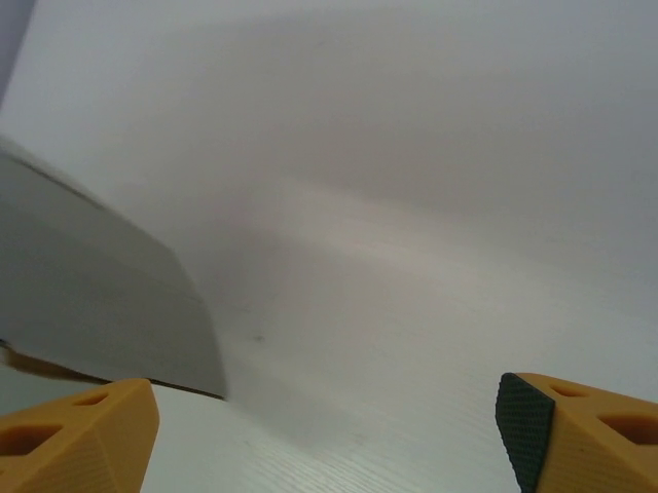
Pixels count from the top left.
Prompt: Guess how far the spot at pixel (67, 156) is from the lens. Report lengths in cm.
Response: 43.5

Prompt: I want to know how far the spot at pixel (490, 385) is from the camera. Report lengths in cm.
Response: 18.1

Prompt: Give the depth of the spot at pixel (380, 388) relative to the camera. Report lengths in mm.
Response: 206

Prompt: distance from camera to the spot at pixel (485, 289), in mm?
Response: 190

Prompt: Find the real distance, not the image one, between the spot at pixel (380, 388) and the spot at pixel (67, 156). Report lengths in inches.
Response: 16.7

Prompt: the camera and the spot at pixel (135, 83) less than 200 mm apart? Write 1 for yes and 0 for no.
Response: 0

